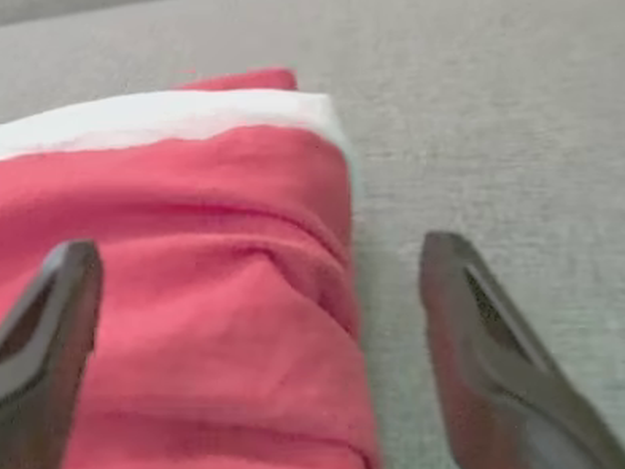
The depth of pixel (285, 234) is 14.6 cm.
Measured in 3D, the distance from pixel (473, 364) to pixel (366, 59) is 19.8 cm.
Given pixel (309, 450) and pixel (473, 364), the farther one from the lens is pixel (309, 450).
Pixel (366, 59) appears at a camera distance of 27.1 cm.
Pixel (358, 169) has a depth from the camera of 22.5 cm.
